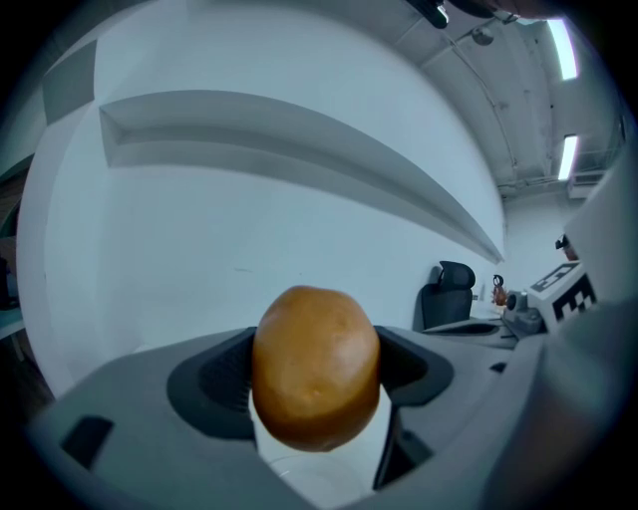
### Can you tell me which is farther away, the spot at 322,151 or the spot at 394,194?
The spot at 394,194

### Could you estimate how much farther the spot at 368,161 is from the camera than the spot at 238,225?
10.6cm

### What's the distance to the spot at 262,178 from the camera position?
40.6cm

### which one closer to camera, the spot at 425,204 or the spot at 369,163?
The spot at 369,163

